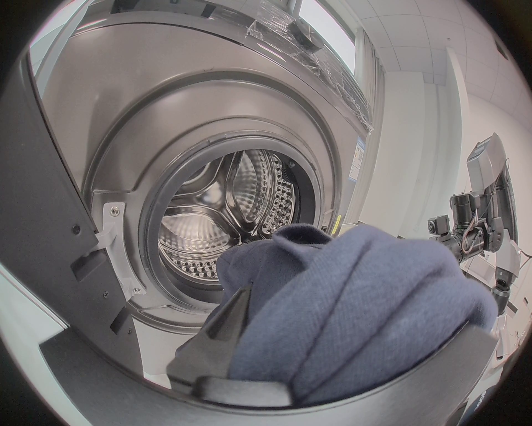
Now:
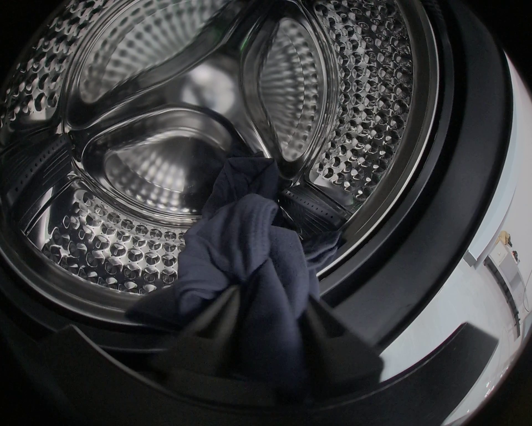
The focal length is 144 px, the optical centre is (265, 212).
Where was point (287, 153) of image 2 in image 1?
[247, 219]
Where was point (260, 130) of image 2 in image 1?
[232, 211]
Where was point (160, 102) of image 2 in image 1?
[187, 200]
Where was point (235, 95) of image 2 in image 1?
[221, 198]
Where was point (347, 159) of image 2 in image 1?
[277, 222]
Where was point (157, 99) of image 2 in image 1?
[186, 199]
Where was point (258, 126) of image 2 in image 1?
[231, 210]
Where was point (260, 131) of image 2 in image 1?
[232, 212]
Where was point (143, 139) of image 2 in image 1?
[176, 215]
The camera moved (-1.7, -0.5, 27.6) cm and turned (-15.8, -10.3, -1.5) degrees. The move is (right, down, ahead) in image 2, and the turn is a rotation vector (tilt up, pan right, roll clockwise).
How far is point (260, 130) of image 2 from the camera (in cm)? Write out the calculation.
Match in image 1: (232, 211)
Lens distortion: too large to triangulate
Depth ≈ 22.4 cm
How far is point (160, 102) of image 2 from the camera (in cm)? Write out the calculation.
Match in image 1: (187, 200)
Lens distortion: too large to triangulate
Depth ≈ 13.8 cm
